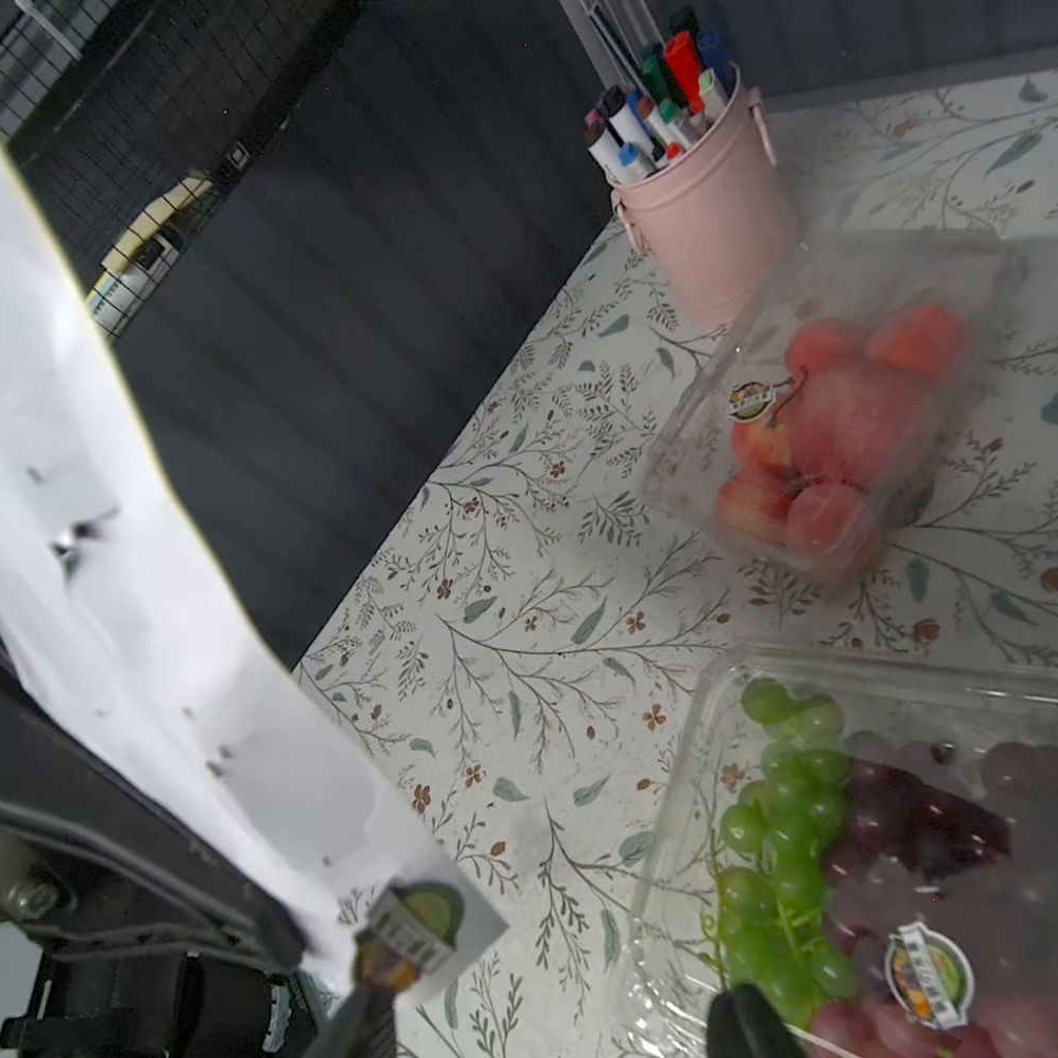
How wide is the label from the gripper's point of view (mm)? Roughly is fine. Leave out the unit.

21

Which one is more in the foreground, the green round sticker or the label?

green round sticker

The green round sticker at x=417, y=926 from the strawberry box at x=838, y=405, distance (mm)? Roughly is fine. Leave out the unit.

299

